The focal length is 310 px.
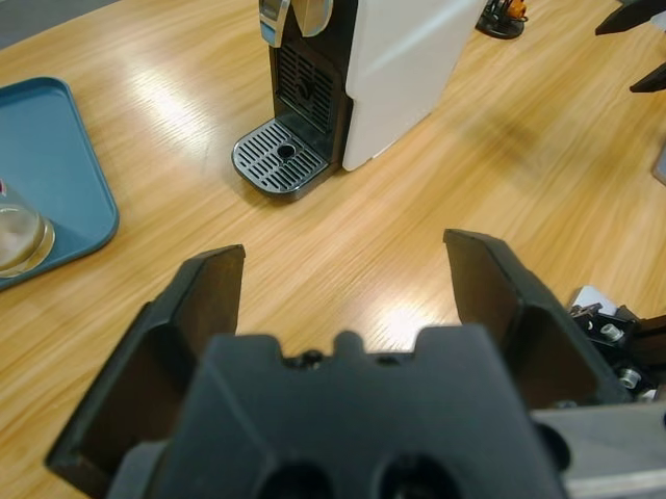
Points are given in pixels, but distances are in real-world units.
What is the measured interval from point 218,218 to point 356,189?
14.9 centimetres

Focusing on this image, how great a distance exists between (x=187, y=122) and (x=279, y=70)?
0.135m

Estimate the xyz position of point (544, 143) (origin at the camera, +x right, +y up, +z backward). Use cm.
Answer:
(27.8, 17.1, -41.8)

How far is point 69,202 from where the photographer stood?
288 millimetres

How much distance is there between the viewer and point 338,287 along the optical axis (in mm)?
297

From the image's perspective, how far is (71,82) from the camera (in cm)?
34.5

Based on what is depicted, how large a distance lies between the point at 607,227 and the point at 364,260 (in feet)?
1.027

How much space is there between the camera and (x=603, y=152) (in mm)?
429

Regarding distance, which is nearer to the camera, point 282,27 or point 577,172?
point 282,27

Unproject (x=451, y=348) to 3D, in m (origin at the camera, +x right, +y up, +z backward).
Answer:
(0.020, -0.014, -0.054)

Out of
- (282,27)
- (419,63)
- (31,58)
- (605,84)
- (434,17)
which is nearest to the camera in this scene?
(282,27)

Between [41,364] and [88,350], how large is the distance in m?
0.035

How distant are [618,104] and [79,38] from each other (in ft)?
2.573

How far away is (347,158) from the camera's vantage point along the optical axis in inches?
12.74

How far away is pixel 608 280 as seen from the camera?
0.345 meters

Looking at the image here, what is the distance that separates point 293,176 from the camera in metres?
0.312

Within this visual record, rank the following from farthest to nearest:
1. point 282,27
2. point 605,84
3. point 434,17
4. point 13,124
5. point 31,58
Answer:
point 605,84
point 31,58
point 13,124
point 434,17
point 282,27

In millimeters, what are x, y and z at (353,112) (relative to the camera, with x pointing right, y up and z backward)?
(12, 138, -271)

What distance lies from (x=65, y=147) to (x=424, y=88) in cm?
38.0

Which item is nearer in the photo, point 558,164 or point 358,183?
point 358,183

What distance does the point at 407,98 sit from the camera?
1.049ft

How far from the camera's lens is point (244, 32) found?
1.370 ft

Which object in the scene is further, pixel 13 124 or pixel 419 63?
pixel 13 124
